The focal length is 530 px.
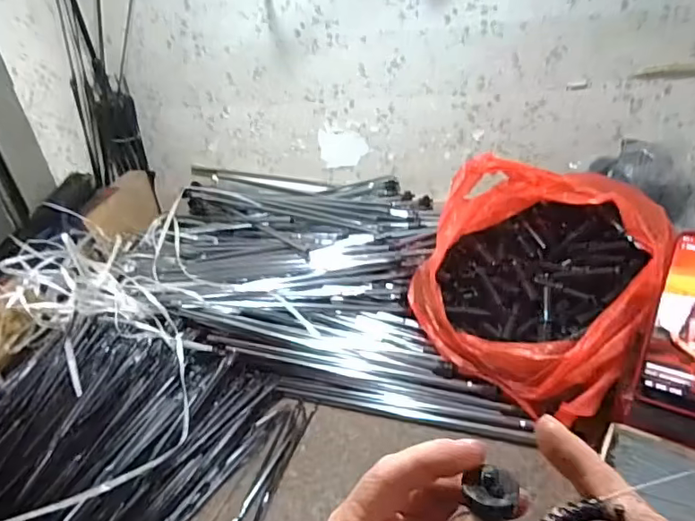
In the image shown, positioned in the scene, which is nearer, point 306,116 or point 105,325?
point 105,325

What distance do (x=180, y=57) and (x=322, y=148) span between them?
27.7 cm

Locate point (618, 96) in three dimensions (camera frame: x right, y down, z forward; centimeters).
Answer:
(38.5, -23.4, 76.8)

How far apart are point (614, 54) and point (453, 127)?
23.4cm

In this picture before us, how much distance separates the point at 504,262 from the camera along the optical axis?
65.7 cm

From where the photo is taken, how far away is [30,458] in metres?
0.535

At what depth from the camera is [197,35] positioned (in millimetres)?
830

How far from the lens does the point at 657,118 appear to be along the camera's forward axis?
0.776m

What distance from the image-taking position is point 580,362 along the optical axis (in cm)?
52.7

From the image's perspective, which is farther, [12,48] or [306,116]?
[306,116]

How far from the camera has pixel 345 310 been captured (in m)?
0.723

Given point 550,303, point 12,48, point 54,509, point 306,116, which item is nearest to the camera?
point 54,509

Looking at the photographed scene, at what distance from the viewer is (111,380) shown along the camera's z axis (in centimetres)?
59.0

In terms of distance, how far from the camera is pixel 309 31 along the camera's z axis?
79.3 centimetres

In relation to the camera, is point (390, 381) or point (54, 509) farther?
point (390, 381)

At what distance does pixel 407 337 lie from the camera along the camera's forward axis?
2.203ft

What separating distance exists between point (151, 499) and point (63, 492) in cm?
8.8

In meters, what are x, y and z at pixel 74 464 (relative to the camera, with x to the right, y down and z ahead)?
(-0.283, 0.211, 0.533)

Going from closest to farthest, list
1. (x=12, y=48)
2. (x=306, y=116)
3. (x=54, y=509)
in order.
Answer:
1. (x=54, y=509)
2. (x=12, y=48)
3. (x=306, y=116)

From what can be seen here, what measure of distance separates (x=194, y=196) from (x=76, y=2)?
34.9 centimetres

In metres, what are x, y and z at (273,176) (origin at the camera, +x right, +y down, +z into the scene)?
(-0.137, -0.154, 0.963)

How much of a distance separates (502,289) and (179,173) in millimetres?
659

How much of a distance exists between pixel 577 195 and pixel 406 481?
498 millimetres
